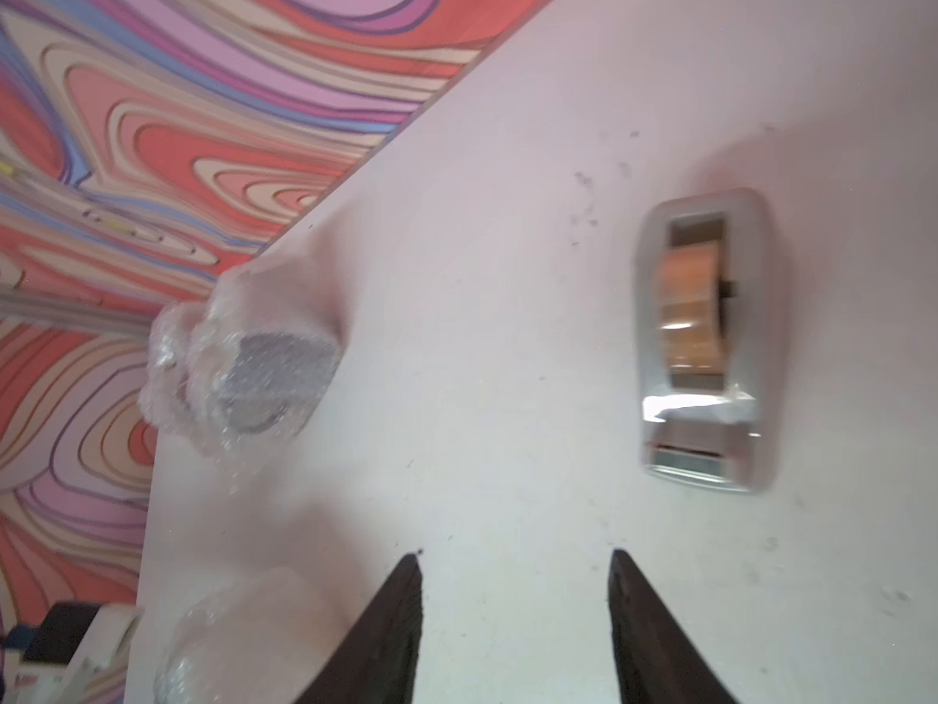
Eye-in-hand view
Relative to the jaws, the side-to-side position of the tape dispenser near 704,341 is 0.071 meters to the right.
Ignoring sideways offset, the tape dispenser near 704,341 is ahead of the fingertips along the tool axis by 0.079 meters.
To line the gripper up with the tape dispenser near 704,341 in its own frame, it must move 0.019 meters up.
